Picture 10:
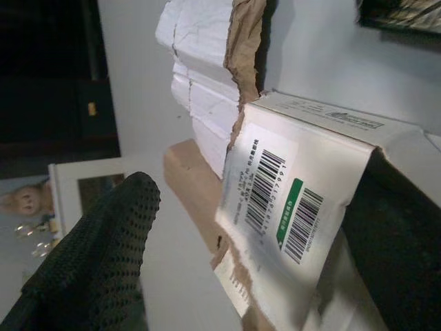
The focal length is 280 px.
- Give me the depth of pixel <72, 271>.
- 59 millimetres
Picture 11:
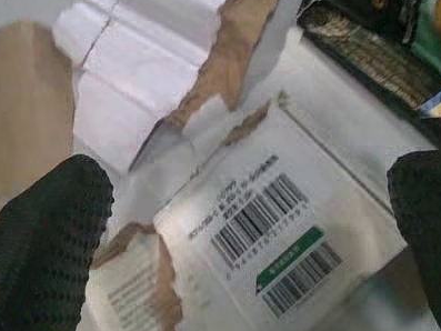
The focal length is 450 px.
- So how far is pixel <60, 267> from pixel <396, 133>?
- 119 millimetres
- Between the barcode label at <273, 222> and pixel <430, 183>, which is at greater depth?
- The barcode label at <273, 222>
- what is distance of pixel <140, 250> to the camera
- 173 millimetres
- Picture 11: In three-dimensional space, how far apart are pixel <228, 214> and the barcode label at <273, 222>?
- 17 millimetres
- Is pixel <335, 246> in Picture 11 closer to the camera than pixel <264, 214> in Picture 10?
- Nope
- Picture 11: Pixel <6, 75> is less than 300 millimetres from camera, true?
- Yep
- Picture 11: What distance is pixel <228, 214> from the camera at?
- 158 millimetres
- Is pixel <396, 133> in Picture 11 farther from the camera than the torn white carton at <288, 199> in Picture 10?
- Yep
